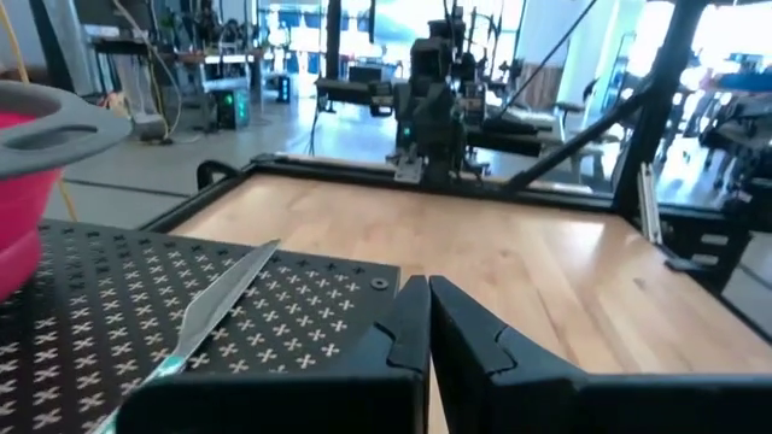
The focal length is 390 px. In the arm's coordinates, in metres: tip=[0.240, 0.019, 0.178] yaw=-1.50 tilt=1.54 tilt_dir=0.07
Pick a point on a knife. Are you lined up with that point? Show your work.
Knife: pixel (210, 306)
Where the gripper would land, going straight down: below the picture
Offset right in the picture ≈ -0.086 m
Offset up in the picture ≈ 0.050 m
Picture right, in the arm's axes = (cos(yaw), sin(yaw)) = (cos(-1.50), sin(-1.50)) = (0.071, -0.997)
Picture up, in the arm's axes = (-sin(yaw), cos(yaw)) = (0.997, 0.071)
Move = offset right * picture right + offset up * picture up = -0.086 * (0.071, -0.997) + 0.050 * (0.997, 0.071) = (0.044, 0.089) m
New position = tip + move = (0.240, 0.019) + (0.044, 0.089) = (0.284, 0.108) m
Distance to move = sqrt(0.044^2 + 0.089^2) = 0.099 m
Lined up (within 0.02 m)? 0.099 >= 0.02, so no
